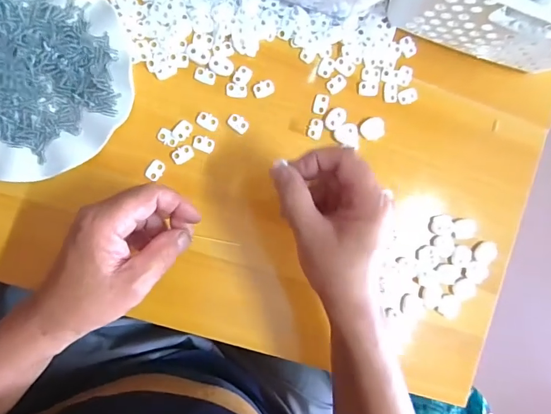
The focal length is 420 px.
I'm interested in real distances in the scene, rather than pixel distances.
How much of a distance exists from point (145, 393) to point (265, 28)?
0.35 m

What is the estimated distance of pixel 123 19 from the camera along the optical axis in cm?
36.1

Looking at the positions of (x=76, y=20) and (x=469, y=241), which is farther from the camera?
(x=469, y=241)

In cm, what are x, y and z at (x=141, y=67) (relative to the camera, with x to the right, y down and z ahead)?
(-12.2, -12.5, 36.9)

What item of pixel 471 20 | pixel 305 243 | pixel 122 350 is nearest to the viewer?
pixel 305 243

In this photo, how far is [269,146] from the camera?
39.8 centimetres

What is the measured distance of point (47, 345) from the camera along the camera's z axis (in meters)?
0.27

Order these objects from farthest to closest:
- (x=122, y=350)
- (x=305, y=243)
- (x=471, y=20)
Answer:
1. (x=122, y=350)
2. (x=471, y=20)
3. (x=305, y=243)

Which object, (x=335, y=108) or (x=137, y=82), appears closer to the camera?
(x=137, y=82)

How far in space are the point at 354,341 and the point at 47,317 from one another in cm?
22.1

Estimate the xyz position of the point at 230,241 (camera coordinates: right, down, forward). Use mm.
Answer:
(-44, 34, 400)

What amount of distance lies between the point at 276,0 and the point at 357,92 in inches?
4.47

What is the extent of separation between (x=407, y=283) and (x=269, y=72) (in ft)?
0.80

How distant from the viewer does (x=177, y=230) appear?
0.31 metres

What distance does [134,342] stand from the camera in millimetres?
431

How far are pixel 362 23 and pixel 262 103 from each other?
123mm

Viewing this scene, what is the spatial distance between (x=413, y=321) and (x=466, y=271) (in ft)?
0.25

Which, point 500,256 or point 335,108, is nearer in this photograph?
point 335,108

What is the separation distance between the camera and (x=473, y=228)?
1.445ft

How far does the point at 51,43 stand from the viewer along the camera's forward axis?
33.9 centimetres

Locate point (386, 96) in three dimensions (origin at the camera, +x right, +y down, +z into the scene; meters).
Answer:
(0.106, -0.107, 0.425)

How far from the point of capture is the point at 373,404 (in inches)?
12.94

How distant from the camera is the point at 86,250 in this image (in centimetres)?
26.7
